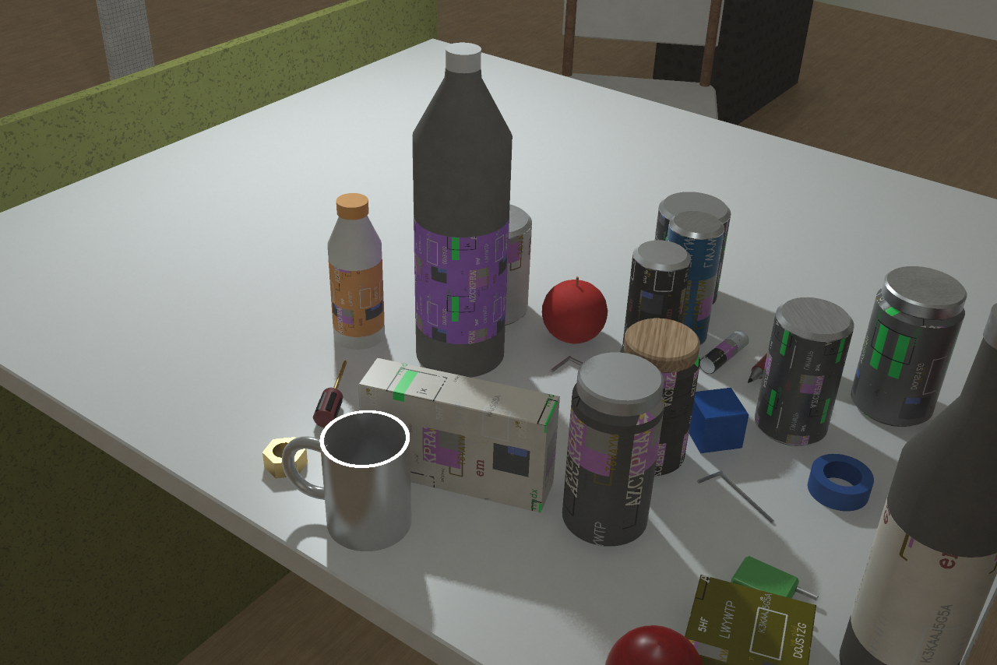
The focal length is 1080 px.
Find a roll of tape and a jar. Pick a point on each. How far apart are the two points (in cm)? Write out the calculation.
Roll of tape: pixel (837, 492), depth ≈ 89.6 cm
Jar: pixel (908, 346), depth ≈ 94.7 cm
Offset across the image ≈ 14.4 cm
Depth offset = 94.7 − 89.6 = 5.1 cm
Distance = √(offset across the image² + depth offset²) = √(14.4² + 5.1²) = 15.3 cm
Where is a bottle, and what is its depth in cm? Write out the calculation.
Position in the image: (356, 276)
Opposite edges: (351, 193), (359, 349)
Size in the image = √((359 − 351)² + (349 − 193)²) = 156 px
Real size ≈ 15.9 cm
Depth = focal length × real size / size in the image = 1080 × 15.9 / 156 = 110.1 cm
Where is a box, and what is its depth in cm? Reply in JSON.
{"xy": [470, 431], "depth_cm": 86.8}
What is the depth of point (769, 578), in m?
0.821
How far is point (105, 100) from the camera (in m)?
1.356
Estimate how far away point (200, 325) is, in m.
1.107
